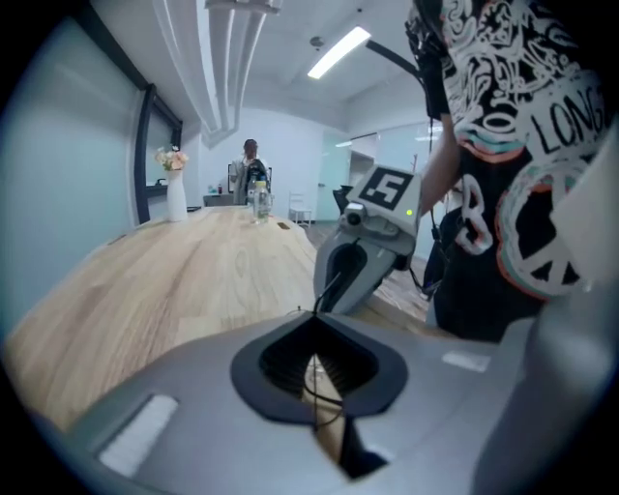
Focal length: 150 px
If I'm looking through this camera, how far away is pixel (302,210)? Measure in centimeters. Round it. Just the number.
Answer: 343
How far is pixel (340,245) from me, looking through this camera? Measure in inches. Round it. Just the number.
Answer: 7
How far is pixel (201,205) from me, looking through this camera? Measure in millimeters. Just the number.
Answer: 1949
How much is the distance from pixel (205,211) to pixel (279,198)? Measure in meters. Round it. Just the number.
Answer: 2.70
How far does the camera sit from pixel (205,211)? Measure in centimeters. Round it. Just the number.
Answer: 83
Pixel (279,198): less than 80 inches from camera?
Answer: no
